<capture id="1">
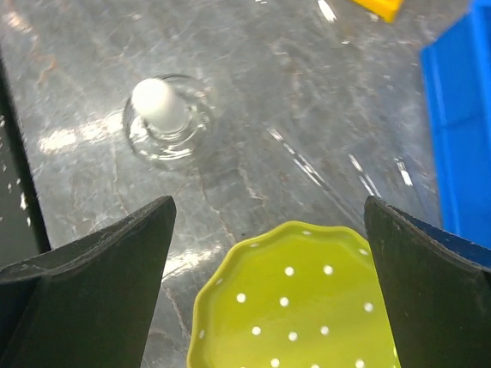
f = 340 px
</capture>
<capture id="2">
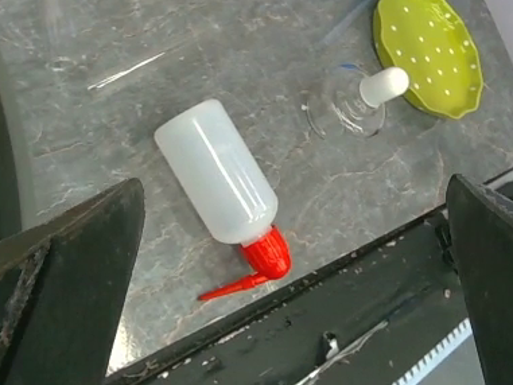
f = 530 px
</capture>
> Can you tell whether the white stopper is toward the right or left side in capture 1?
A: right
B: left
B
